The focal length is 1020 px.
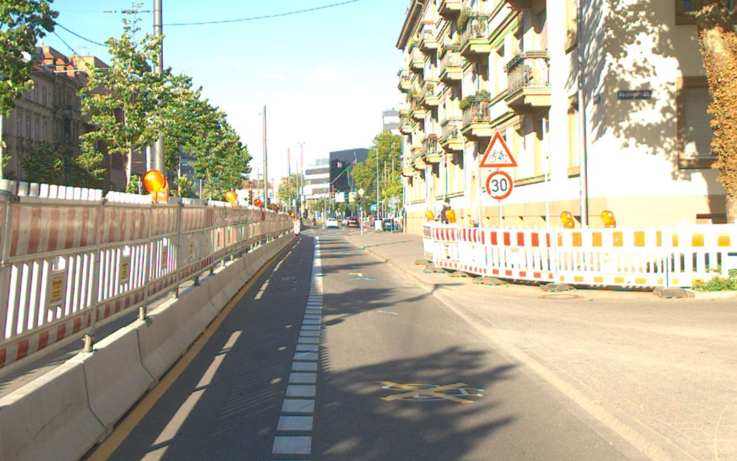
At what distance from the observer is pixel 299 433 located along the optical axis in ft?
23.7

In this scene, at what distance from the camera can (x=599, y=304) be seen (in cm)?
1595

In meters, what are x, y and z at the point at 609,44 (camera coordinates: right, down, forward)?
(5.58, -4.10, 23.58)

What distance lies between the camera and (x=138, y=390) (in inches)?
318

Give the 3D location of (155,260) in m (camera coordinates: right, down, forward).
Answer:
(-2.04, 0.28, 9.65)

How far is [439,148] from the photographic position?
58919 mm

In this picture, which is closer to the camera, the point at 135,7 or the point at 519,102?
the point at 135,7

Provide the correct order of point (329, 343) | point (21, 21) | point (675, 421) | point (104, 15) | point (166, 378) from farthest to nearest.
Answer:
1. point (104, 15)
2. point (21, 21)
3. point (329, 343)
4. point (166, 378)
5. point (675, 421)

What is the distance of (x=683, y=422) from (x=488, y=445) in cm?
162

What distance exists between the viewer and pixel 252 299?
1803 cm

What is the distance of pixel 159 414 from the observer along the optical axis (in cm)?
793

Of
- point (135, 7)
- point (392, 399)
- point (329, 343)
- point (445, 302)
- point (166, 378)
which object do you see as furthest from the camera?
point (135, 7)

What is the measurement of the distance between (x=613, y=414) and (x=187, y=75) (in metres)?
28.6

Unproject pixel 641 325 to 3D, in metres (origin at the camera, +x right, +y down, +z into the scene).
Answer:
(3.51, 1.16, 13.15)

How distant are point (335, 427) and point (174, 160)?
28100 mm

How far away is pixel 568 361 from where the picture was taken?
1059 centimetres

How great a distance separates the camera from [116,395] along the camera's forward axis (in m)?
7.53

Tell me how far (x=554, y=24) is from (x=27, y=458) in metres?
25.5

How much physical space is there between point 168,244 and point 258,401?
2.78 metres

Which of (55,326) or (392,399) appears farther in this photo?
(392,399)

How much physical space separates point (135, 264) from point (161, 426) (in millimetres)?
1813

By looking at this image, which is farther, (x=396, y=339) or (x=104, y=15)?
(x=104, y=15)

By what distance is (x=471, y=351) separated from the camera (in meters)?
11.6
